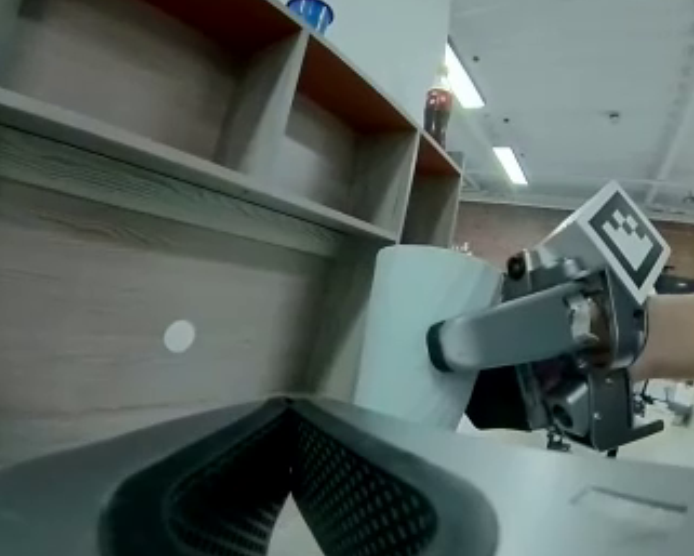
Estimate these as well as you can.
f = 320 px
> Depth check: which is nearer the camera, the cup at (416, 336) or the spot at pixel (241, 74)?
cup at (416, 336)
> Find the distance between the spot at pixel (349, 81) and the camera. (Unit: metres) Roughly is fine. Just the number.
0.45
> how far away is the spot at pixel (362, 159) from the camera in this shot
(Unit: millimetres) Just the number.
641
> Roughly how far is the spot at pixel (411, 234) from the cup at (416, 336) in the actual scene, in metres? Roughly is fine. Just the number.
0.71
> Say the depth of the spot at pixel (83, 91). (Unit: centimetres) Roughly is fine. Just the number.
26
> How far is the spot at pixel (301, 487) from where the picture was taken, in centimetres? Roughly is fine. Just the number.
10
